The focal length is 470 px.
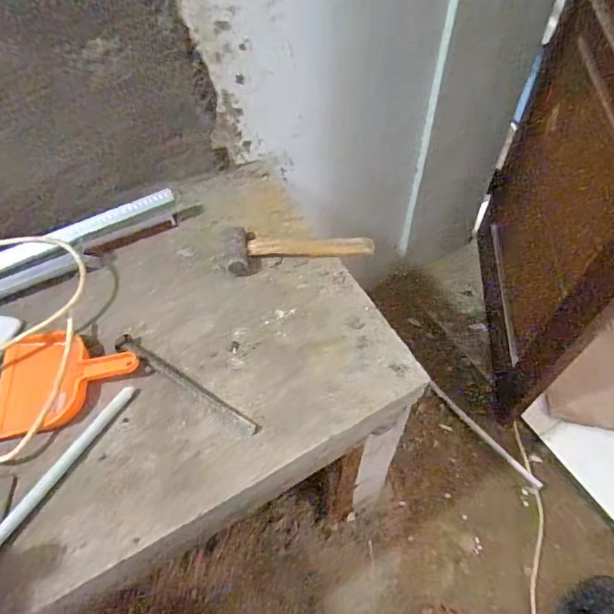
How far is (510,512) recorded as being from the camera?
3.969 feet

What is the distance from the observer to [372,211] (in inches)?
50.24

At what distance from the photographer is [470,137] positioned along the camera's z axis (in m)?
1.39

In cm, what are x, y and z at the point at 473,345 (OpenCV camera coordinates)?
(52.6, 12.3, 147.3)

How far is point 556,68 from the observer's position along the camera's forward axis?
42.45 inches

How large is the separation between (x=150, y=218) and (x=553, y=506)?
1201mm

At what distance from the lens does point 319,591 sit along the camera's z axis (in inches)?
45.10

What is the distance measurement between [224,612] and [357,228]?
1025 mm

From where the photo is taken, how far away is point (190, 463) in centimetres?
63.1

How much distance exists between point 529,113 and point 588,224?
0.45 m

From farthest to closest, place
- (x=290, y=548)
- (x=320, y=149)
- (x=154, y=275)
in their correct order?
1. (x=290, y=548)
2. (x=320, y=149)
3. (x=154, y=275)

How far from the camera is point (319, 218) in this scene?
1212 millimetres

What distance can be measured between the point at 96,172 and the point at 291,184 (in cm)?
42.0

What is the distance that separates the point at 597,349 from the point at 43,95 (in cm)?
150.9

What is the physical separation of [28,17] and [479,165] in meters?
1.21

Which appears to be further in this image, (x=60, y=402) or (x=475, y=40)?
(x=475, y=40)

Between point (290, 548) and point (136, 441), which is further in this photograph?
point (290, 548)

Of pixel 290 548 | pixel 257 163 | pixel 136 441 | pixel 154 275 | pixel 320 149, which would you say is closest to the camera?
pixel 136 441

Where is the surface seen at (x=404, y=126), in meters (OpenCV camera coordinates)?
(0.234, -0.430, 1.113)

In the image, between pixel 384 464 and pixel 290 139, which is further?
pixel 384 464

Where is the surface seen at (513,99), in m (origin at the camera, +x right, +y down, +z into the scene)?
(0.562, -0.566, 1.269)

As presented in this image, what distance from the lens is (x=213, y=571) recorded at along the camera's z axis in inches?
45.43

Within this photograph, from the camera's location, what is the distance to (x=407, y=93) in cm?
103.9
